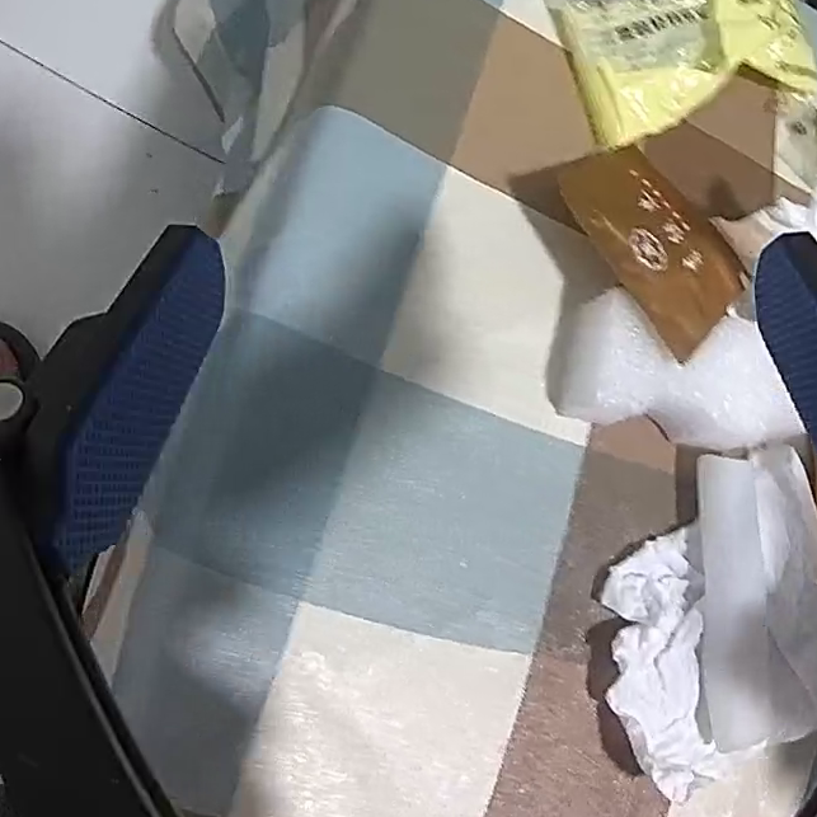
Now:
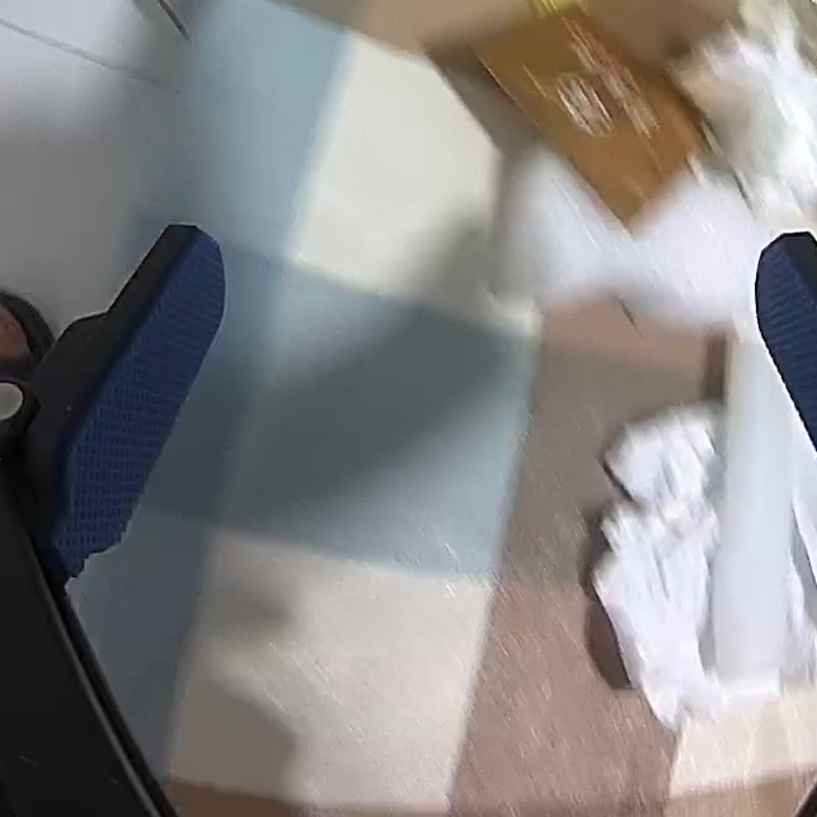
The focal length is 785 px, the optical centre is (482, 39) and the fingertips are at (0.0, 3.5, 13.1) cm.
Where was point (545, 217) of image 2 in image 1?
[602, 340]
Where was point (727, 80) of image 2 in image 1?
[763, 225]
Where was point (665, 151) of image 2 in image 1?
[708, 290]
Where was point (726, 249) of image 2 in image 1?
[752, 375]
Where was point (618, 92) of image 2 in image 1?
[672, 234]
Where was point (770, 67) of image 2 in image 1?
[804, 216]
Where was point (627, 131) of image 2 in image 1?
[678, 269]
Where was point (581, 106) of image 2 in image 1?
[642, 244]
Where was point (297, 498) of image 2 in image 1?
[363, 577]
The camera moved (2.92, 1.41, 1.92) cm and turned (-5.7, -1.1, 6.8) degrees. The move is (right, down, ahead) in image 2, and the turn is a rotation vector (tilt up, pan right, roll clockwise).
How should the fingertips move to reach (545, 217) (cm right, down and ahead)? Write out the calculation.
Match in image 1: (602, 340)
Lens distortion: too large to triangulate
Depth ≈ 17.2 cm
Right of the camera = (x − centre x) × depth / focal length = (545 − 482) × 17.2 / 785 = 1.4 cm
Down from the camera = (y − centre y) × depth / focal length = (217 − 39) × 17.2 / 785 = 3.9 cm
Offset = (right, down, depth) − fingertips = (1.4, 3.9, 17.2) − (0.0, 3.5, 13.1) = (1.4, 0.4, 4.1) cm
Would closing now pinch that exact spot? no
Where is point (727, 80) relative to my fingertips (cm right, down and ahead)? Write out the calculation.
Match in image 1: (763, 225)
Lens distortion: too large to triangulate
Depth ≈ 19.3 cm
Right of the camera ≈ 6.2 cm
Down from the camera ≈ 1.1 cm
Offset = (right, down, depth) − fingertips = (6.2, 1.1, 19.3) − (0.0, 3.5, 13.1) = (6.2, -2.4, 6.2) cm
Would closing now pinch that exact spot? no
